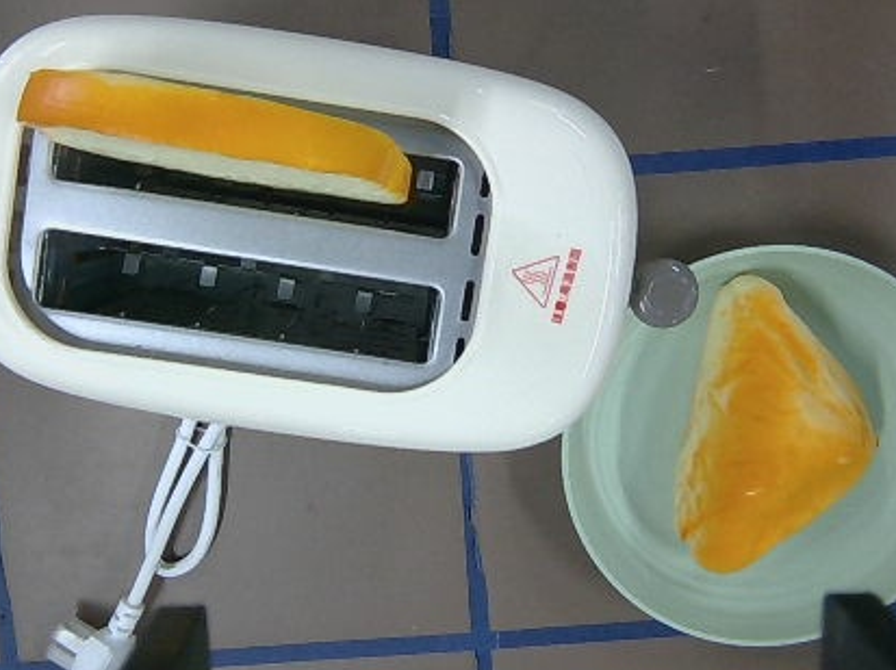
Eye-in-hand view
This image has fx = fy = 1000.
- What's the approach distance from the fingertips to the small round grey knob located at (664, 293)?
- Still 0.191 metres.
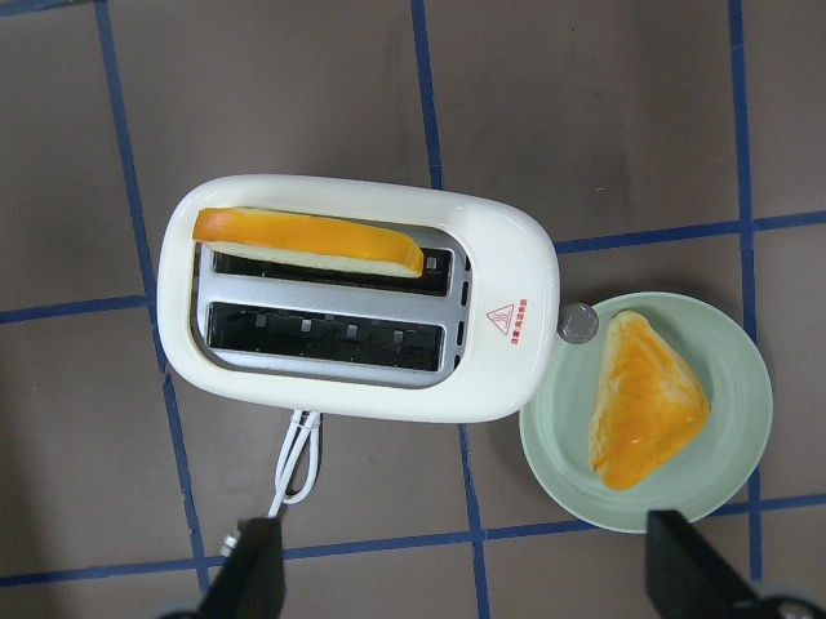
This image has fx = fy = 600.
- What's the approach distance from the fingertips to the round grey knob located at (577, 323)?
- Still 0.188 metres.
